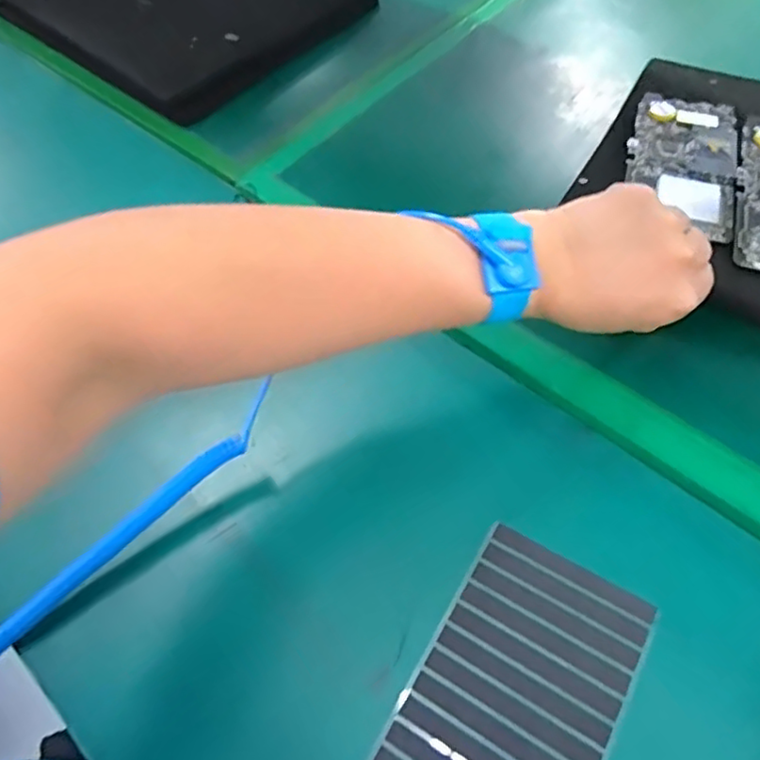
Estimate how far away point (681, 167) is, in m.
0.444
